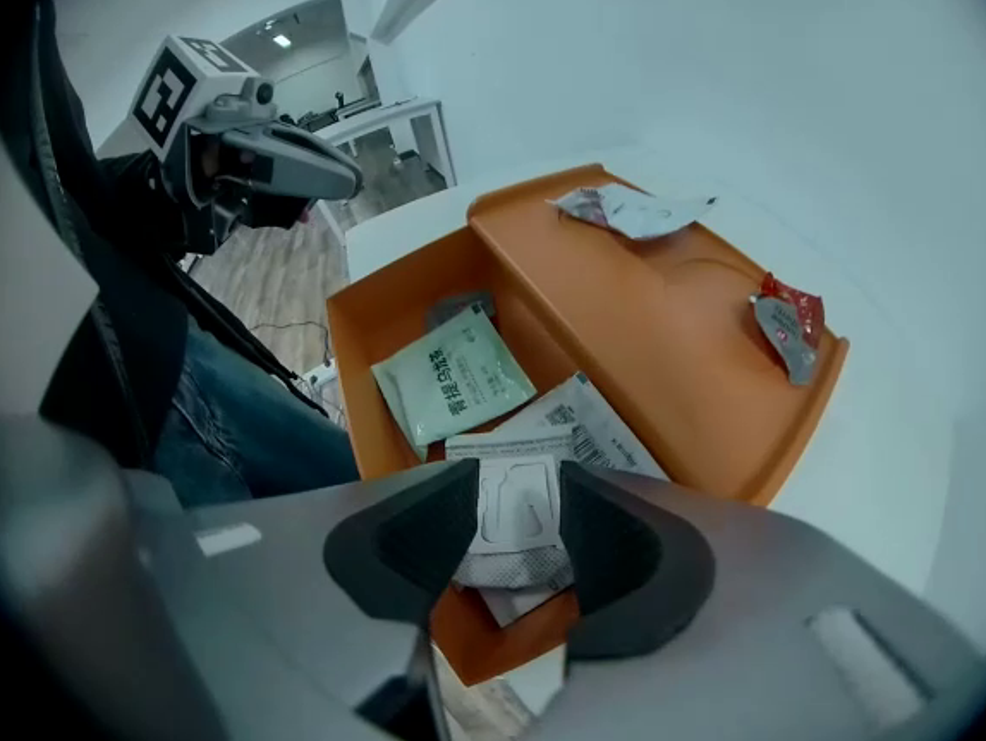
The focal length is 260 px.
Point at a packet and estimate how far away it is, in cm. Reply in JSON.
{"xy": [456, 379], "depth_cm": 17.4}
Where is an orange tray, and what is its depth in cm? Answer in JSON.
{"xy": [655, 320], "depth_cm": 12.6}
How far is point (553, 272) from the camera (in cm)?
15.0
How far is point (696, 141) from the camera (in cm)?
36.8
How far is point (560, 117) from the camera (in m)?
0.62
